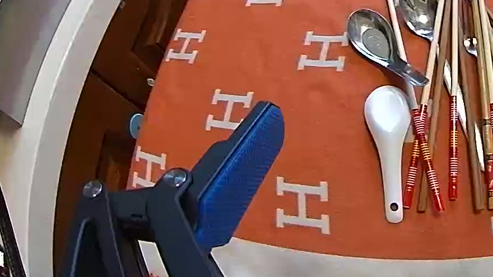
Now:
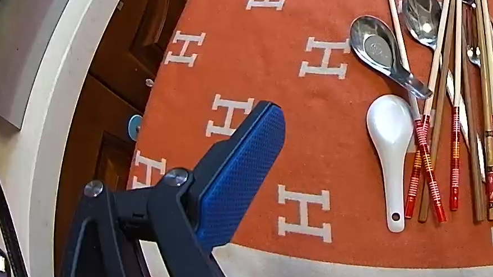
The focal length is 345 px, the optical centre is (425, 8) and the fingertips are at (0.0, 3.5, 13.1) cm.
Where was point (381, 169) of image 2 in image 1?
[379, 160]
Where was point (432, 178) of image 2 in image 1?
[430, 167]
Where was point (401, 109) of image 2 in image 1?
[399, 99]
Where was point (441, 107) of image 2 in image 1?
[439, 96]
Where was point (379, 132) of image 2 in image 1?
[377, 123]
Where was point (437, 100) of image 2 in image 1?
[435, 90]
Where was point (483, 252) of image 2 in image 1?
[484, 242]
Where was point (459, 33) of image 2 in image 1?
[456, 24]
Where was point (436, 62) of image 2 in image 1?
[433, 52]
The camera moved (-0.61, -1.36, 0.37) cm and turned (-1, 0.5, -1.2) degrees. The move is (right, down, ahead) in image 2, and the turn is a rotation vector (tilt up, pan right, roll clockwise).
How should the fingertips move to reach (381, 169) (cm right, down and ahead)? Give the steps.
Match in image 1: (379, 160)
Lens distortion: too large to triangulate
Estimated depth: about 26.3 cm
Right of the camera: about -3.6 cm
Down from the camera: about 13.4 cm
Offset = (right, down, depth) - fingertips = (-3.6, 13.4, 26.3) - (0.0, 3.5, 13.1) = (-3.6, 9.9, 13.2) cm
Is that point where the fingertips would close? no
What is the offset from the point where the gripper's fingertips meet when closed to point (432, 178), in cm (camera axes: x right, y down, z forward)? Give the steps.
Match in image 1: (430, 167)
Lens distortion: too large to triangulate
Estimated depth: about 24.7 cm
Right of the camera: about 0.6 cm
Down from the camera: about 13.4 cm
Offset = (right, down, depth) - fingertips = (0.6, 13.4, 24.7) - (0.0, 3.5, 13.1) = (0.6, 9.9, 11.6) cm
Is that point where the fingertips would close? no
